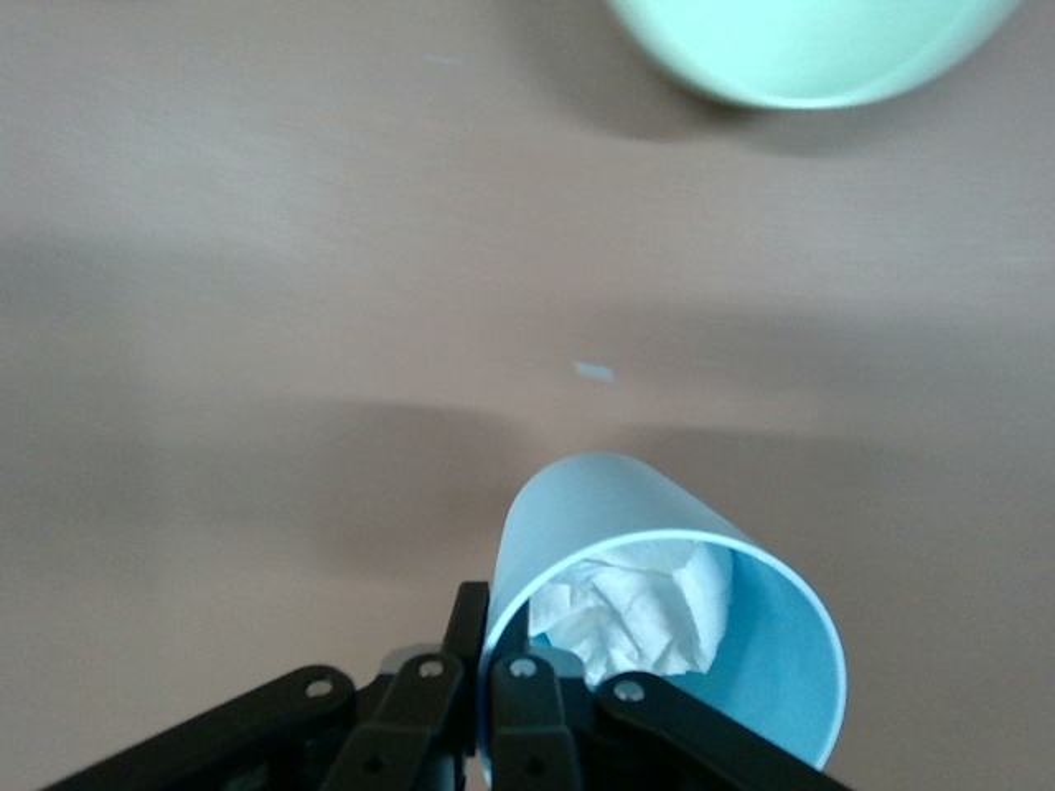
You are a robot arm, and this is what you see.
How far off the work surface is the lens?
26.0 cm

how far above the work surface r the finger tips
11.3 cm

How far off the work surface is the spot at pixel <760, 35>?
1.5 cm

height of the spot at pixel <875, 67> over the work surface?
2.9 cm

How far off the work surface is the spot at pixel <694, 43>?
3.0 cm

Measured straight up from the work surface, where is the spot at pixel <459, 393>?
0.0 cm

